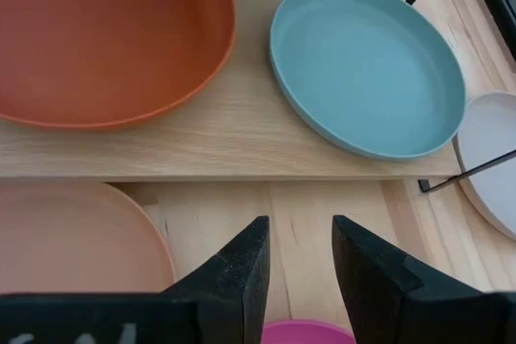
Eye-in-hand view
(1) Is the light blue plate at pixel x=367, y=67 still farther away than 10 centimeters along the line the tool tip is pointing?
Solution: yes
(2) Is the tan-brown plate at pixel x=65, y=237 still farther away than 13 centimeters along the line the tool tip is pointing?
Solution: no
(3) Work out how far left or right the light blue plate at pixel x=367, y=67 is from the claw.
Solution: right: 74 millimeters
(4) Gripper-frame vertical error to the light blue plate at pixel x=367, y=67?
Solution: up: 47 millimeters
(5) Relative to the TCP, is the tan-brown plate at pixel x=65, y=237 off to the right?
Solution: no
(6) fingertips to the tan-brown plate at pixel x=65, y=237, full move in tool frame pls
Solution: left: 159 millimeters / down: 62 millimeters / forward: 89 millimeters
